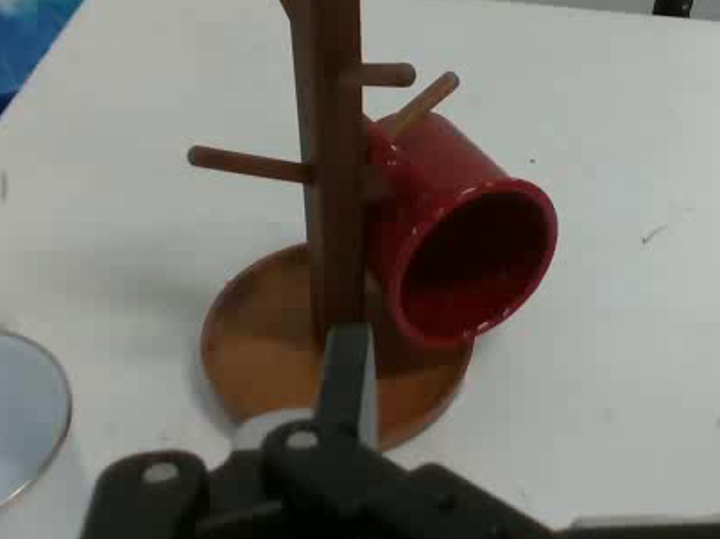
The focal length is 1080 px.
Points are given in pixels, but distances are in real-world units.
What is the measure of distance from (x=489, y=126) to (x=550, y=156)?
51 millimetres

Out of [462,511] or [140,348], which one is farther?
[140,348]

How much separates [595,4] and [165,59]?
66.5cm

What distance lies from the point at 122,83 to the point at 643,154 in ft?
1.229

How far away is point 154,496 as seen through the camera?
5.10 inches

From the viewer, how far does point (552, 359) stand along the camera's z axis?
23.94 inches

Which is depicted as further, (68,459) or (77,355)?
(77,355)

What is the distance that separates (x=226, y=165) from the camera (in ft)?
1.551

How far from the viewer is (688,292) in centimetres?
64.3

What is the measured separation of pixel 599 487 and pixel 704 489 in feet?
0.176

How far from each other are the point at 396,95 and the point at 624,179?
177mm

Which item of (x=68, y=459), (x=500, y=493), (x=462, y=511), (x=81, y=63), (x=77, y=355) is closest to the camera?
(x=462, y=511)

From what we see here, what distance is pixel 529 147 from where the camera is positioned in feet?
2.429

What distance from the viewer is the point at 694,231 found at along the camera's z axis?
2.231 ft

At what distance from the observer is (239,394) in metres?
0.571

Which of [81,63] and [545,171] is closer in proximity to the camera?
[545,171]

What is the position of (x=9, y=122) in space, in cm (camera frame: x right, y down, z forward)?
(-23.9, -10.1, 76.0)

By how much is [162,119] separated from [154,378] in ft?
0.760

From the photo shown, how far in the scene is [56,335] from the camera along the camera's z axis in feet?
2.050

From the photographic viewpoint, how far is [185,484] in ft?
0.434

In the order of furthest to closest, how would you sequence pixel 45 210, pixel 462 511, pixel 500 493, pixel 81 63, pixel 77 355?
pixel 81 63 → pixel 45 210 → pixel 77 355 → pixel 500 493 → pixel 462 511

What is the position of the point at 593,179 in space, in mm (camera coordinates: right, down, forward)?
(157, -60, 716)

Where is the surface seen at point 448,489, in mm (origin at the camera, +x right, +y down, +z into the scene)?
(10, 25, 122)
